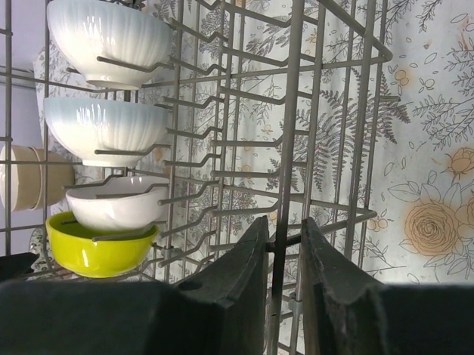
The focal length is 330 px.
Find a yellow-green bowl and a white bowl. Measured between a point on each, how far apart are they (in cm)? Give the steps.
Yellow-green bowl: pixel (103, 258), depth ≈ 31.1 cm
White bowl: pixel (97, 28), depth ≈ 28.8 cm
Offset in the image plane ≈ 21.0 cm
Depth offset = 31.1 - 28.8 = 2.3 cm
Straight-line distance = √(offset in the image plane² + depth offset²) = √(21.0² + 2.3²) = 21.1 cm
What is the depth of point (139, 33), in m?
0.30
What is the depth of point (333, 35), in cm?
29.6
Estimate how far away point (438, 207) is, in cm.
25.0
